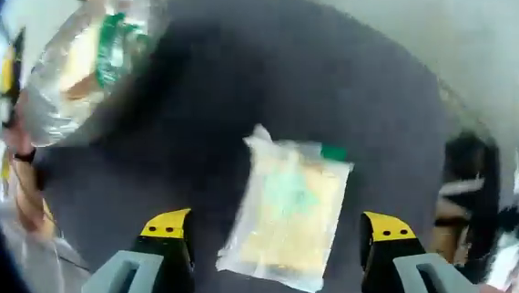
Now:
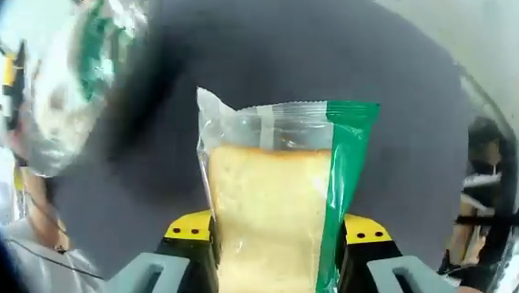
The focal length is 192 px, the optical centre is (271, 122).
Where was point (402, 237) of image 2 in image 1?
hidden
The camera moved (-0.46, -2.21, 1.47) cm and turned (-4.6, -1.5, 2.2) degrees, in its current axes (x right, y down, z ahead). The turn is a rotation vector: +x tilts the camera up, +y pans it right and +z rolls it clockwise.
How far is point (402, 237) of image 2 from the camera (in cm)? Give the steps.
Match in image 1: hidden, so can't triangulate
Depth by eye ≈ 18.5 cm
